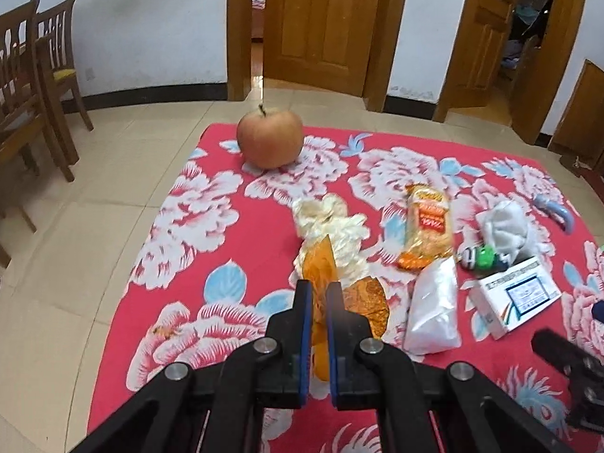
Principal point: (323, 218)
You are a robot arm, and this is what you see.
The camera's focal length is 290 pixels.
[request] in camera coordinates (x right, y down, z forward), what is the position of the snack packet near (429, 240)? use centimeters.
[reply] (8.7, 2.1, 22.7)
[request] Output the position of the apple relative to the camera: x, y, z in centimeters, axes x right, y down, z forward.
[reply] (-5.1, -7.5, 26.6)
